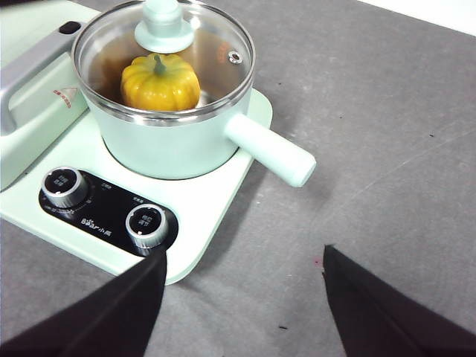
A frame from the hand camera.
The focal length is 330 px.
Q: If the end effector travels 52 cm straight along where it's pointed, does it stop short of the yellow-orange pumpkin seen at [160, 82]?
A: no
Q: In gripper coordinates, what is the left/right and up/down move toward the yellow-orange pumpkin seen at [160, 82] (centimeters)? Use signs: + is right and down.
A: (-8.3, -3.9)
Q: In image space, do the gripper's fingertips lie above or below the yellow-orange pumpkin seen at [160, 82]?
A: below
